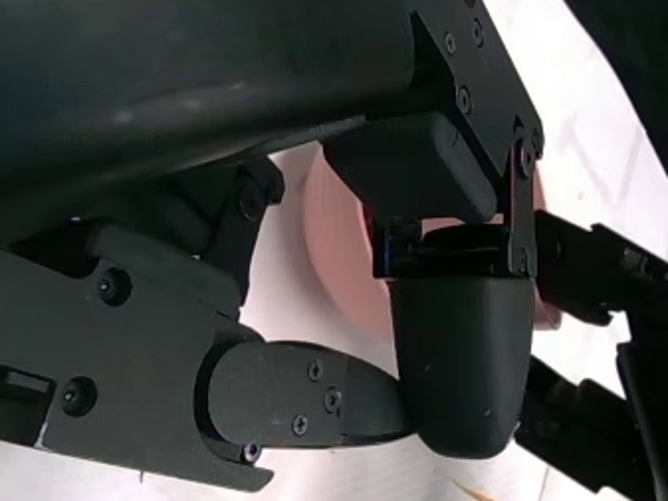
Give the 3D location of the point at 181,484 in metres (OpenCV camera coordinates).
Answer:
(-0.051, 0.079, 0.267)

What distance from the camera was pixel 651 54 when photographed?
0.843m

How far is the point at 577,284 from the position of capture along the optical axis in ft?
0.933

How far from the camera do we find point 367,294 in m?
0.317

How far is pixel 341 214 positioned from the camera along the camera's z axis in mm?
316

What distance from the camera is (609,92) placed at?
0.604m

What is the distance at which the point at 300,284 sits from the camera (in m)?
0.324

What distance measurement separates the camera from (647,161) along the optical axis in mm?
638

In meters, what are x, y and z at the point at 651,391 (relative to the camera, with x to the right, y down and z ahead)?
(0.111, 0.049, 0.262)

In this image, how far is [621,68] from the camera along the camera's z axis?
0.871 m

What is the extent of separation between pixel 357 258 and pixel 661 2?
0.631 m

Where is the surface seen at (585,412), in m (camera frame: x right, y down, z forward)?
(0.102, 0.066, 0.308)

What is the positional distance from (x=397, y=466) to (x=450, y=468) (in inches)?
1.60

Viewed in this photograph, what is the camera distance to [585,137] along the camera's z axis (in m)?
0.557
